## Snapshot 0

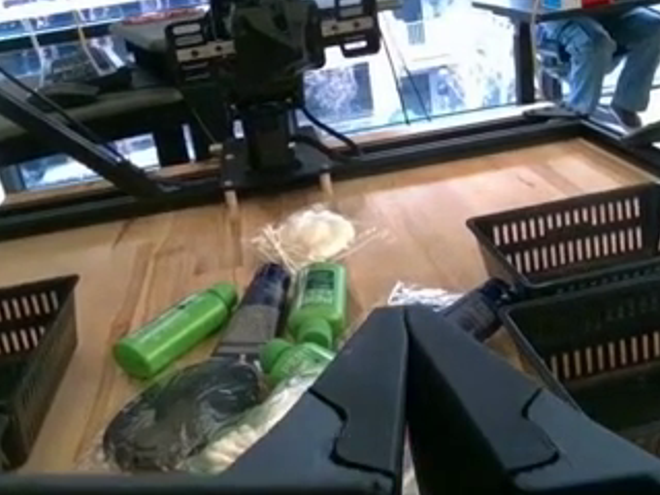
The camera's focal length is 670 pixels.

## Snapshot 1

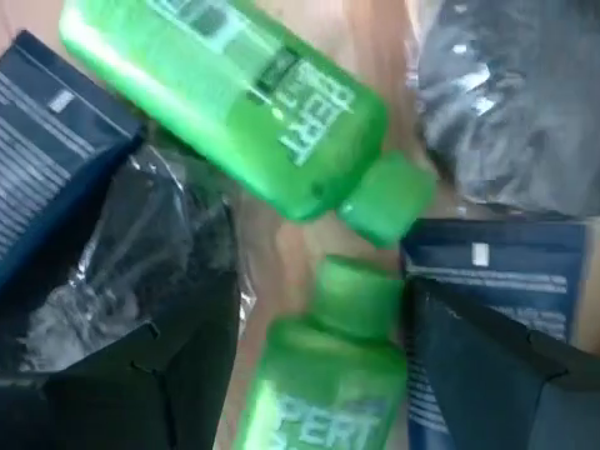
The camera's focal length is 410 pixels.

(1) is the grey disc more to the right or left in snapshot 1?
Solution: Right.
